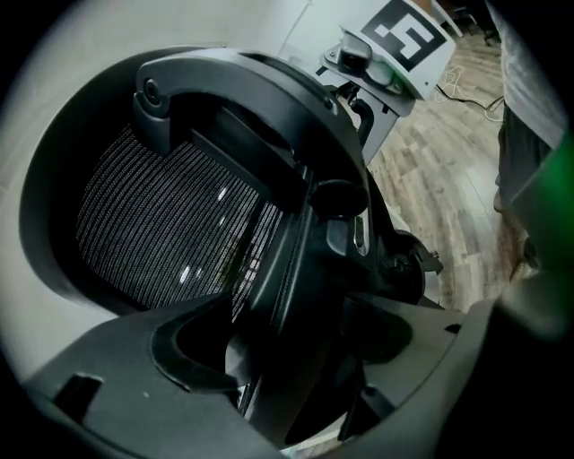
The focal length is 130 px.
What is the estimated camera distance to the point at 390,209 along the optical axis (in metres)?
0.950
